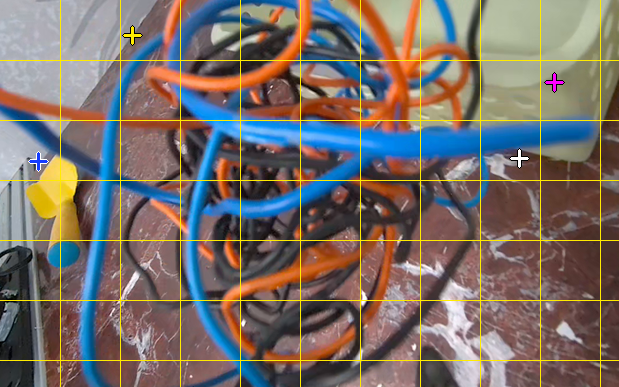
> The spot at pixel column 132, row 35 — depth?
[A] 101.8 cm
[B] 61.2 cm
B
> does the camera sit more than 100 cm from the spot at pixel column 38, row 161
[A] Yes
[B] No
B
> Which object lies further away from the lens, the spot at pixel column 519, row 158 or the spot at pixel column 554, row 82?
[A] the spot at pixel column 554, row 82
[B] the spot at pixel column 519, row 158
B
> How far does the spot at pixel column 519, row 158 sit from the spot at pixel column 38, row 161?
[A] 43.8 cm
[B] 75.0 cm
B
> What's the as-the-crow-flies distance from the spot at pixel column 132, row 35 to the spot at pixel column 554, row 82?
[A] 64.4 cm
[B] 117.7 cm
A
